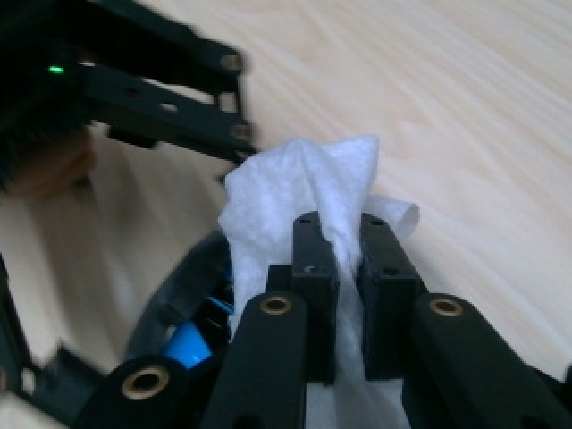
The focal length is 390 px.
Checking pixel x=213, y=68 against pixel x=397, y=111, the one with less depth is pixel x=213, y=68.
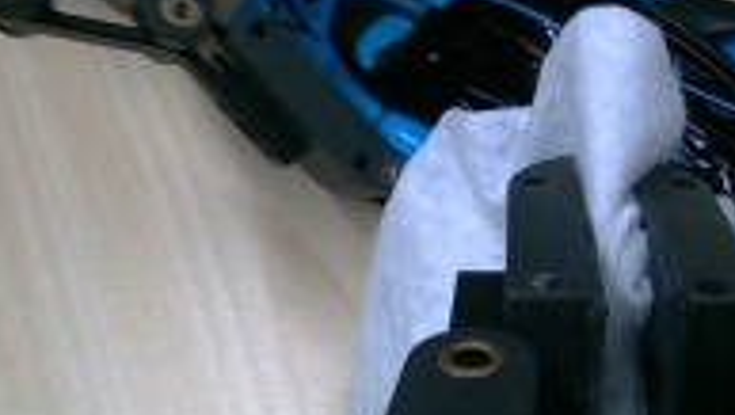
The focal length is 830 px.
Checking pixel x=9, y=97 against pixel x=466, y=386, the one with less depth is pixel x=466, y=386.
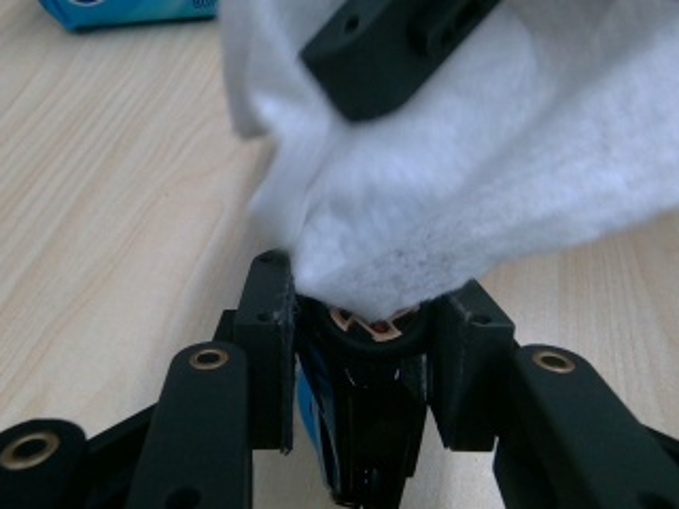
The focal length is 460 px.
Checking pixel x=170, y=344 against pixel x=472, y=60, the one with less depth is pixel x=472, y=60.
